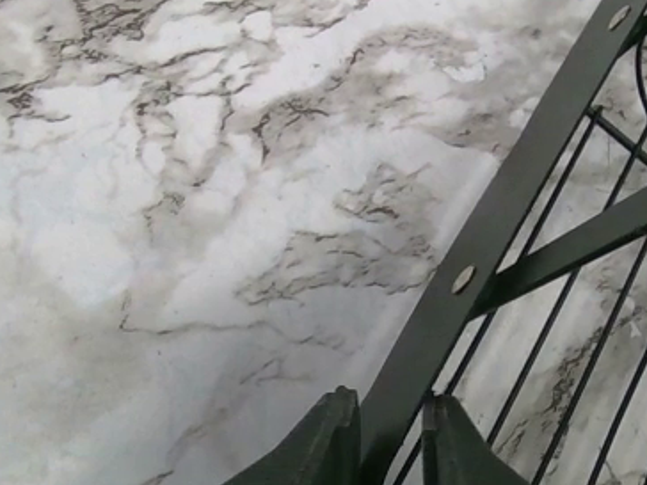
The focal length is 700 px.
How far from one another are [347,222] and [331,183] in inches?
0.52

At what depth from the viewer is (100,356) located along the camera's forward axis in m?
0.19

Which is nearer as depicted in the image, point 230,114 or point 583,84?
point 583,84

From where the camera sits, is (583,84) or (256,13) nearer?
(583,84)

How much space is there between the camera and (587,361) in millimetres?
224

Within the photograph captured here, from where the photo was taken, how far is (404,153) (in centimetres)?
23.0

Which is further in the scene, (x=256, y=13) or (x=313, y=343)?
(x=256, y=13)

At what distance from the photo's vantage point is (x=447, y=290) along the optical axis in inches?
6.91

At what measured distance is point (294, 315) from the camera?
205mm

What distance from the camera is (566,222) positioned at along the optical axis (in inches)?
9.36

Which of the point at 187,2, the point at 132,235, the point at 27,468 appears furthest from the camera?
the point at 187,2

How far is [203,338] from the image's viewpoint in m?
0.20

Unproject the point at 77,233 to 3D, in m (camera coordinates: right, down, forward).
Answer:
(-0.065, -0.002, 0.198)

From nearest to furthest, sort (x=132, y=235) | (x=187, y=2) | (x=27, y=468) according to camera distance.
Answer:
(x=27, y=468) → (x=132, y=235) → (x=187, y=2)

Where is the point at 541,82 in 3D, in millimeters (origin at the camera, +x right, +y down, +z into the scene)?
(79, -58, 252)

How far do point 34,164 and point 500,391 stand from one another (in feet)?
0.49

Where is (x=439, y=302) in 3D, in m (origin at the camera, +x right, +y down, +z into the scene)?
(0.030, 0.015, 0.175)

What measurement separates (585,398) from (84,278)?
15.8 cm

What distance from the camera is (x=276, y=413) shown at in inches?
7.70

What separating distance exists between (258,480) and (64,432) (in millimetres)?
106

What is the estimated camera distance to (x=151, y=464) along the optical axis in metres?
0.18

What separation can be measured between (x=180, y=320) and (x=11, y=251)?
0.148 feet

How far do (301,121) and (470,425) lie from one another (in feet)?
0.43
